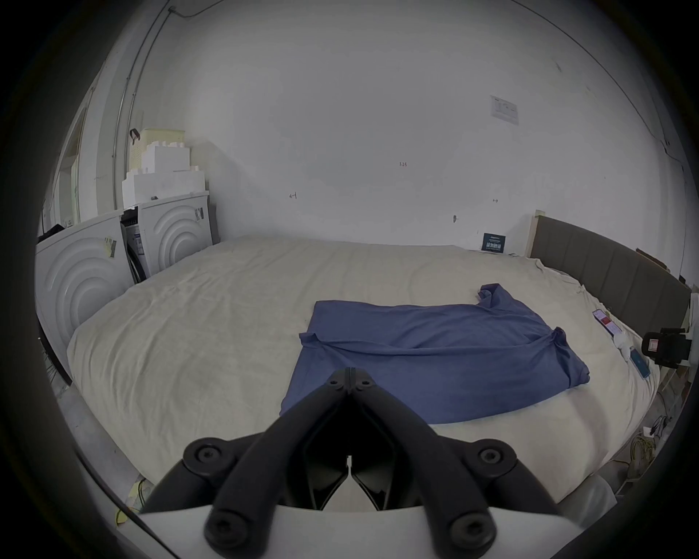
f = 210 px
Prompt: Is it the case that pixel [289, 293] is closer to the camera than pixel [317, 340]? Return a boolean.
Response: False

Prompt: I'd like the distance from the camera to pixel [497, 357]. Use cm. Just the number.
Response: 33.5

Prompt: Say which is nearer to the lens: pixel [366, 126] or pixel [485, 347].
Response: pixel [485, 347]

